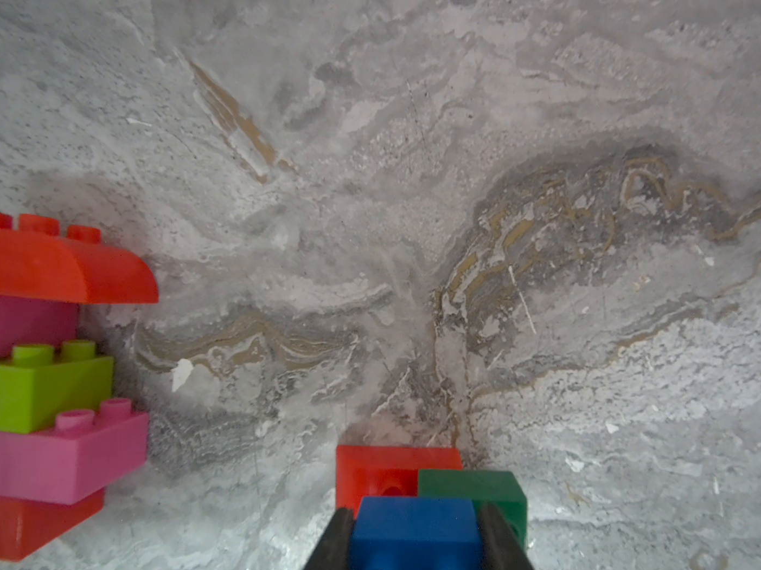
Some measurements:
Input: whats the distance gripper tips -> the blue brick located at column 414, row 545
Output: Approx. 2.0 centimeters
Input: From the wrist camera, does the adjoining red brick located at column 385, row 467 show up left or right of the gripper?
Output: Left
